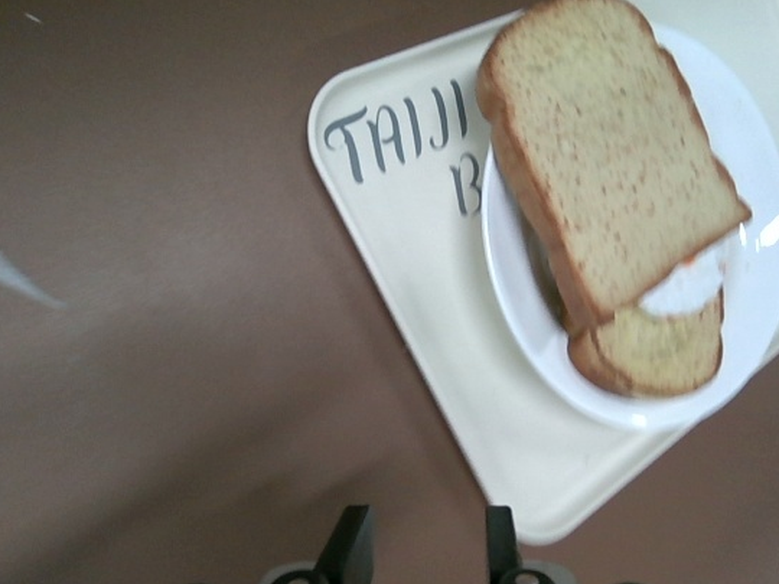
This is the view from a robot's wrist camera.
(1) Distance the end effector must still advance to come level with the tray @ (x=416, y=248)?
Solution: 0.133 meters
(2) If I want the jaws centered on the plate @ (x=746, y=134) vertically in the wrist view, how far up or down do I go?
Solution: Up: 0.165 meters
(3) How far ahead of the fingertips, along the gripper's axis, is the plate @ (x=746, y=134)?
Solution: 0.194 meters
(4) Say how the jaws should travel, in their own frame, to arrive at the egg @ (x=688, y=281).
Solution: Right: 0.139 meters / up: 0.074 meters / forward: 0.161 meters
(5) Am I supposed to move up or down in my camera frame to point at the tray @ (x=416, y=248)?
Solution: Up
